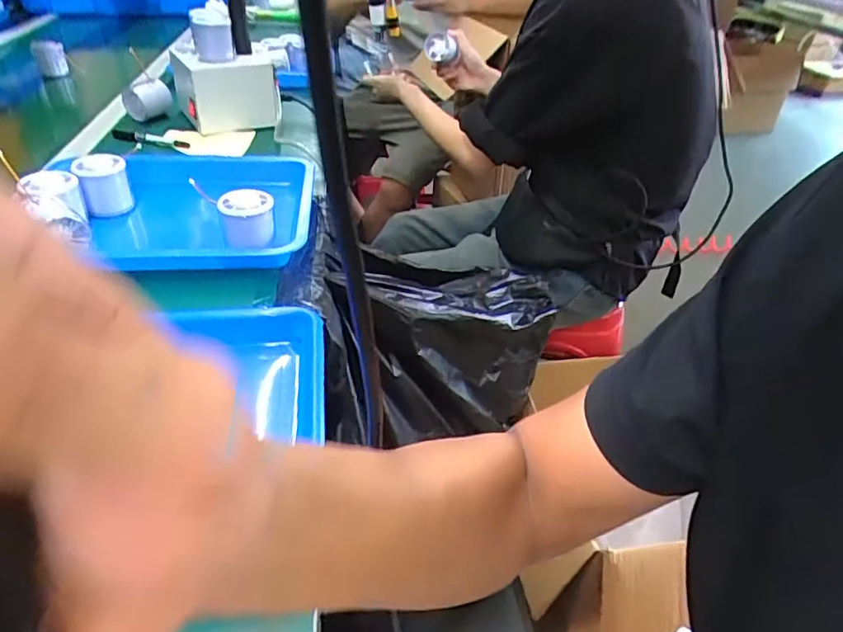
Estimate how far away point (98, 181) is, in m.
0.642
